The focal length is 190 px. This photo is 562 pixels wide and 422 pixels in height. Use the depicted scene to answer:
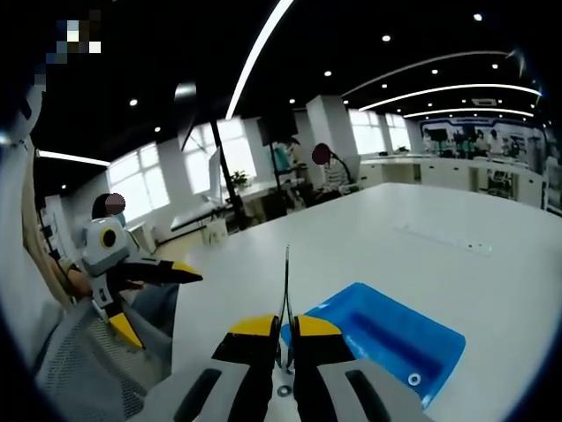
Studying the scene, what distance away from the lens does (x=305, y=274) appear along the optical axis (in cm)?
35.4

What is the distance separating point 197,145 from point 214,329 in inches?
166.94

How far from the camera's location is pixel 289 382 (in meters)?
0.140

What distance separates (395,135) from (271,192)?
5536 mm

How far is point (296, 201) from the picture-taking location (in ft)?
8.106

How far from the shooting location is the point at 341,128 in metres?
3.820

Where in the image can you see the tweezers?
(285,299)

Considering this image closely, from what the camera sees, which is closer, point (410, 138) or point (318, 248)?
point (318, 248)

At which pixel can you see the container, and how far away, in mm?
[387, 338], 157 mm

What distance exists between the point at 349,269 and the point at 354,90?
15.712 ft

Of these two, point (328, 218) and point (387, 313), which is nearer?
point (387, 313)

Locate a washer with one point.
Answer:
[283, 389]

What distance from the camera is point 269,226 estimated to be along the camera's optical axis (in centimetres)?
72.3

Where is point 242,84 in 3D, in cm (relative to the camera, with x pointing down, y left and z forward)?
(-206.2, 62.0, 246.4)

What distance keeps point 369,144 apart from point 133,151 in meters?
6.532

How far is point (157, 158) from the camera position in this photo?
3.578 metres

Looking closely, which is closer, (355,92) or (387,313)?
(387,313)

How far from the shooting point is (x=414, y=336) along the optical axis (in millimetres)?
126

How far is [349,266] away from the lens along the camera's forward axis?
1.119 feet

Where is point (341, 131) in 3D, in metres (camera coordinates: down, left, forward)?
(-1.842, -1.368, 3.828)
